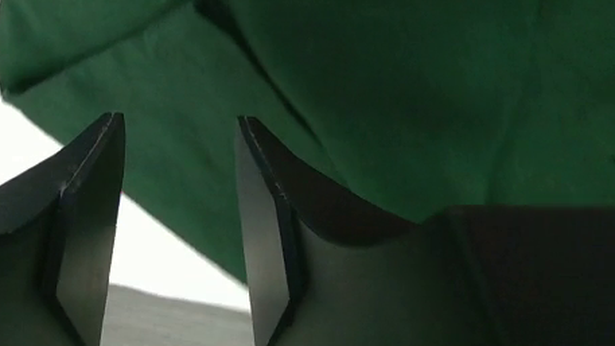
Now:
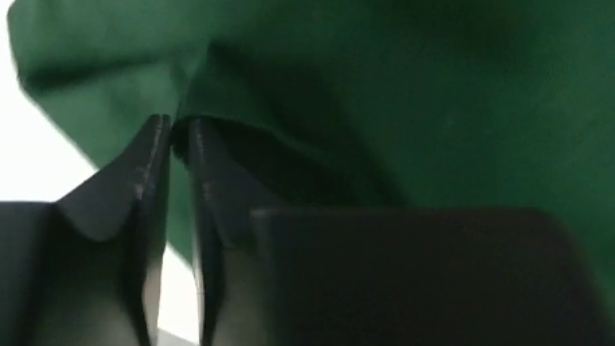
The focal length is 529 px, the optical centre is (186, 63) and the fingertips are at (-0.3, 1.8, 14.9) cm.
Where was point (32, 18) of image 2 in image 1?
[8, 43]
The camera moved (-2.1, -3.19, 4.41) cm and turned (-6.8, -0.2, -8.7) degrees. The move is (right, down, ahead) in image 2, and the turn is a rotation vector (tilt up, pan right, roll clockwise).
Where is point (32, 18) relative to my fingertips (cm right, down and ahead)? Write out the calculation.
Same point in image 1: (8, 43)
Lens distortion: small
With the camera's turn undone = (8, 43) rotated by (6.8, 0.2, 8.7) degrees = (17, -47)
Disparity in y = -47 − 18 = -65 px
Pixels from centre = -47 − 63 = -110 px
Depth = (focal length × move down − pixels from centre × move ahead) / disparity = (529 × (-3.19) − (-110) × 4.41) / (-65) = (-1687.51 − (-485.1)) / (-65) = -1202.41 / (-65) = 18.5 cm
Right of the camera = (x − centre x) × depth / focal length = (32 − 186) × 18.5 / 529 = -5.4 cm
Down from the camera = (y − centre y) × depth / focal length = (18 − 63) × 18.5 / 529 = -1.6 cm
From the fingertips = (right, down, depth) − fingertips = (-5.4, -1.6, 18.5) − (-0.3, 1.8, 14.9) = (-5.1, -3.4, 3.6) cm
Between the fingers? no
